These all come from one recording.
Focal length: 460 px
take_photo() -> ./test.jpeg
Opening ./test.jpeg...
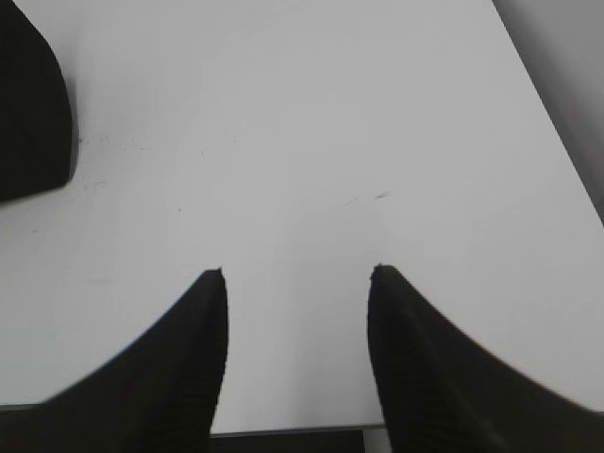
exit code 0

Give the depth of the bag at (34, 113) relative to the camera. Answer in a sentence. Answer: From the lens, the bag at (34, 113) is about 369 mm away.
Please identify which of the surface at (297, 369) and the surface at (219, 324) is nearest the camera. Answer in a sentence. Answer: Of the surface at (297, 369) and the surface at (219, 324), the shallower in depth is the surface at (219, 324).
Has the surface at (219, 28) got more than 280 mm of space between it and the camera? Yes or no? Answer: yes
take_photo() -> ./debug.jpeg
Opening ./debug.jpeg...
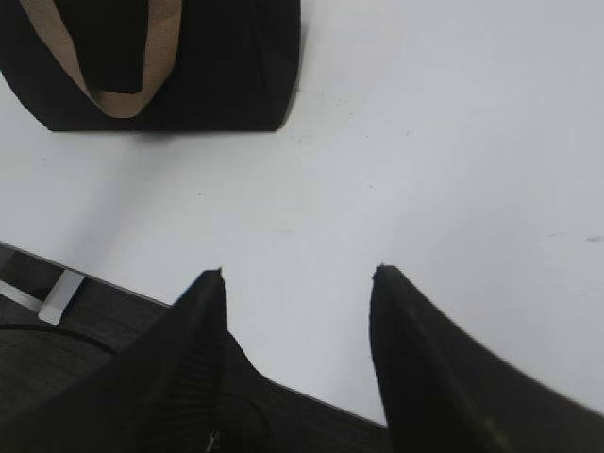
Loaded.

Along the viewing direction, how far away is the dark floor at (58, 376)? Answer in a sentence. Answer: The camera is separated from the dark floor at (58, 376) by 1227 mm.
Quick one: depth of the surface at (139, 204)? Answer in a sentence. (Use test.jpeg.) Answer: The depth of the surface at (139, 204) is 395 mm.
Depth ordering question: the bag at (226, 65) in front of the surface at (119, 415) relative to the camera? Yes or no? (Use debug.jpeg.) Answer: no
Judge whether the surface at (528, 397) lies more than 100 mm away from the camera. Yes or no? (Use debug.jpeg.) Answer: no
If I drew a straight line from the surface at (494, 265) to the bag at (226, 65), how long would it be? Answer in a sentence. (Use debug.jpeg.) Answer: The 3D distance between the surface at (494, 265) and the bag at (226, 65) comes to 260 mm.
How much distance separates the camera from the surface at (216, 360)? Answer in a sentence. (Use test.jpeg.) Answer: The distance between the lens and the surface at (216, 360) is 105 mm.
